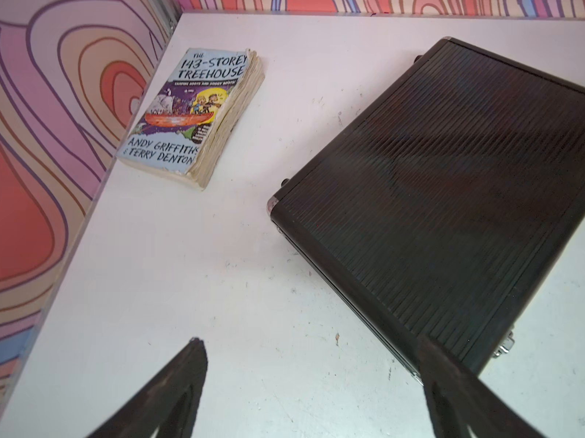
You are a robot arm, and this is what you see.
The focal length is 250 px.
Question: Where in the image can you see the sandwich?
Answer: Not in frame.

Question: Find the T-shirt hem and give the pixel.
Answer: Can't see any T-shirt hem.

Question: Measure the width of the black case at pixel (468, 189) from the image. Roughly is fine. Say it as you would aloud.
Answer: Twenty-one centimetres.

